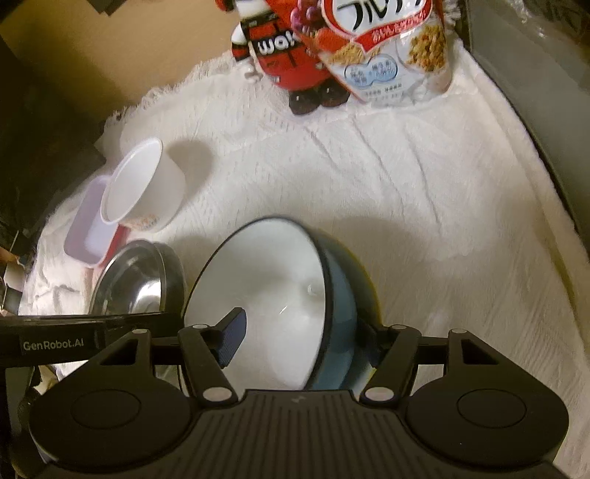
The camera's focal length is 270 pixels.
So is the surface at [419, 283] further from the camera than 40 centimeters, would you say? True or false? False
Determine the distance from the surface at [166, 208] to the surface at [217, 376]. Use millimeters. 346 millimeters
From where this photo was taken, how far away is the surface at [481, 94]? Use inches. 9.0 inches
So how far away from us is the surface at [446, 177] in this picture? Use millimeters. 228 millimeters
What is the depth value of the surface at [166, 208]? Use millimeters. 352 millimeters
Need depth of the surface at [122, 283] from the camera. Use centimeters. 31.3 centimeters
